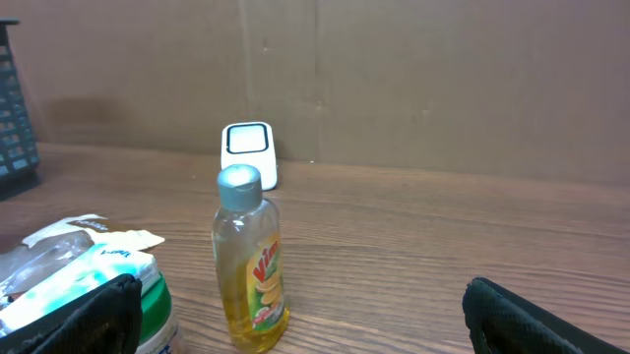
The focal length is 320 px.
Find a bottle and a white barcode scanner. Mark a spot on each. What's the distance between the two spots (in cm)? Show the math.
Bottle: at (246, 226), depth ≈ 23.5 cm
White barcode scanner: at (248, 148), depth ≈ 54.8 cm
Offset across the image ≈ 10.3 cm
Depth offset = 54.8 - 23.5 = 31.3 cm
Total distance = √(offset across the image² + depth offset²) = √(10.3² + 31.3²) = 33.0 cm
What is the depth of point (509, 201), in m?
0.495
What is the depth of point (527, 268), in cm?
36.0
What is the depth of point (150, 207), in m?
0.510
